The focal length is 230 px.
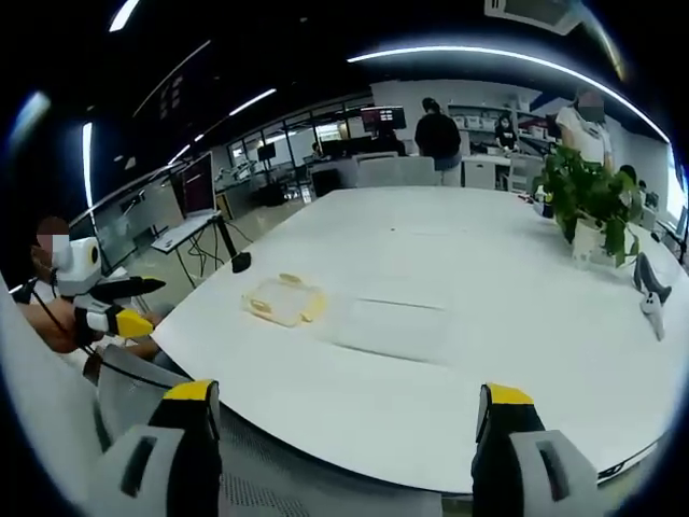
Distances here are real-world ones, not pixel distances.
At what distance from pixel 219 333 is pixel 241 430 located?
8.71 inches

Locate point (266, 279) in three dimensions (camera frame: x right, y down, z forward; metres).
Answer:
(-0.197, 0.014, 0.545)

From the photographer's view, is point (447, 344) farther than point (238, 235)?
No

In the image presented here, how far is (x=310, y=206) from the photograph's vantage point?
107.2cm

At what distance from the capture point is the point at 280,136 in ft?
14.287

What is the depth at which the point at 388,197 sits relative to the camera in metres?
0.963

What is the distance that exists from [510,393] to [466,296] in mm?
324

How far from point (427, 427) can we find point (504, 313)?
22.9cm

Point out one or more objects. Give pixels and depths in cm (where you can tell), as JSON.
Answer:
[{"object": "container", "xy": [285, 301], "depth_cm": 44.9}, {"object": "potted plant", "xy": [589, 198]}, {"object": "clear lid", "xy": [394, 324]}]

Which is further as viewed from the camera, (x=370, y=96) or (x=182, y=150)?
(x=182, y=150)

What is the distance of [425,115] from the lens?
176.2 centimetres

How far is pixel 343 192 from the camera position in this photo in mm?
1194

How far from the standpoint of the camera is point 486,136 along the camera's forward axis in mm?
3010

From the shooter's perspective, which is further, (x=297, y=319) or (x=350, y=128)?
(x=350, y=128)

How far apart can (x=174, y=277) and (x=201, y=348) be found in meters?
2.779

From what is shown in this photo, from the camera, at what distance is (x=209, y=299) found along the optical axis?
51.9 cm

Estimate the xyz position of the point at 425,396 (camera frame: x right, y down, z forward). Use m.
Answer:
(0.098, 0.150, 0.236)

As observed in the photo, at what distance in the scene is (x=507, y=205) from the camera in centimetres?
70.8
